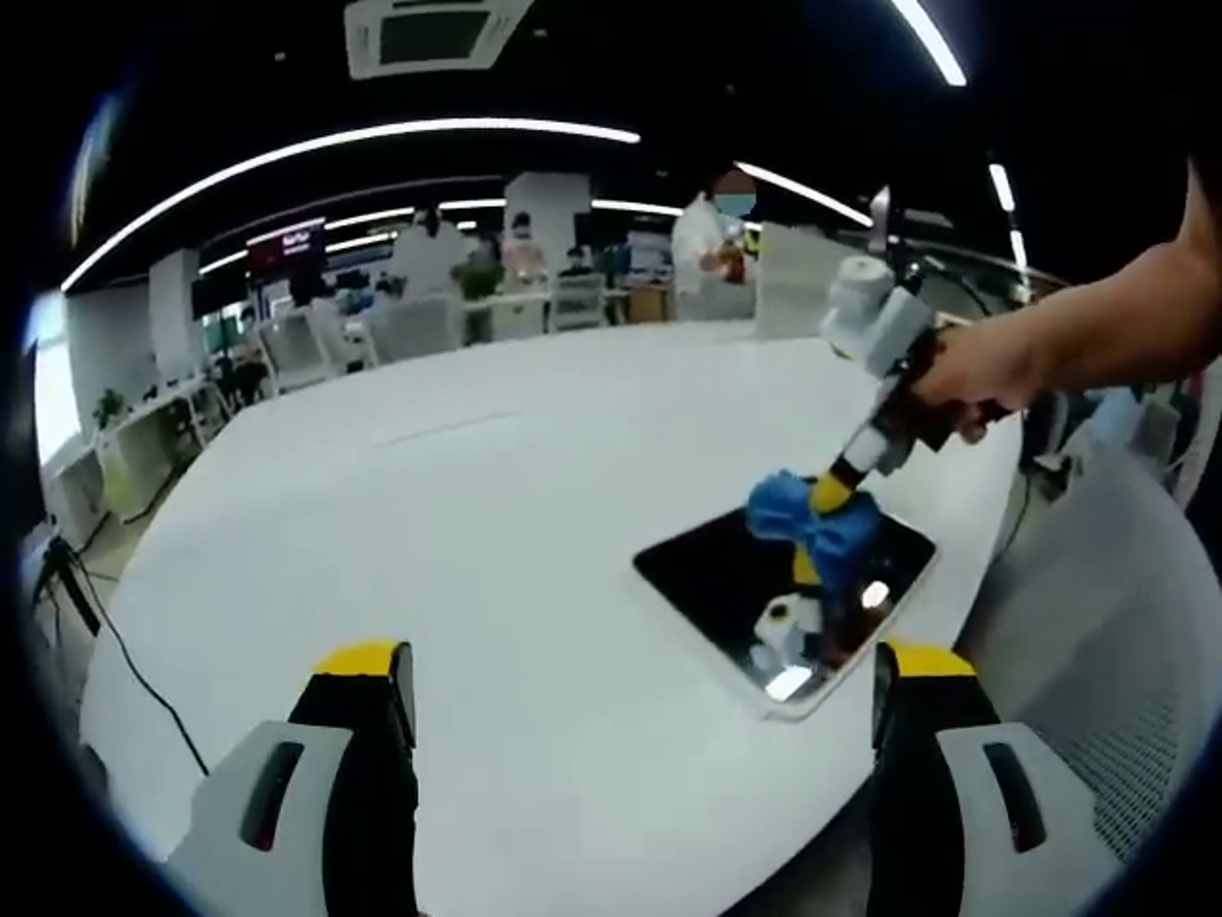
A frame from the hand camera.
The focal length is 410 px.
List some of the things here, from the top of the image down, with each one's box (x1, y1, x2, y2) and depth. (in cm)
computer monitor: [573, 210, 630, 252]; 372.7 cm
office chair: [548, 275, 605, 334]; 309.7 cm
office chair: [365, 294, 460, 365]; 156.3 cm
black tablet: [634, 508, 936, 701]; 27.3 cm

